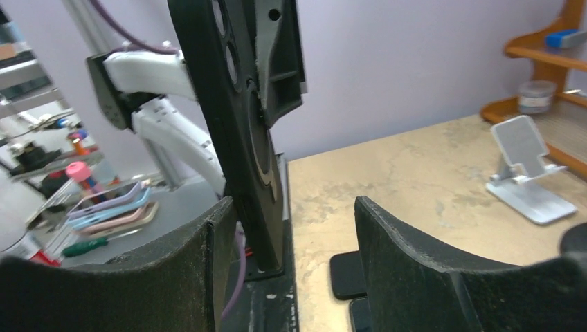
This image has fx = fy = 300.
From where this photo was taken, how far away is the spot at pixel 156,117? 487 mm
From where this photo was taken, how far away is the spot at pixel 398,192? 568 mm
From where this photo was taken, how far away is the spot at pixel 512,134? 449 mm
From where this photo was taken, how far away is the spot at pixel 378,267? 105 mm
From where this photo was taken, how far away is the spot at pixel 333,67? 675 mm
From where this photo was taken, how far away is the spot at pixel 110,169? 1032 mm
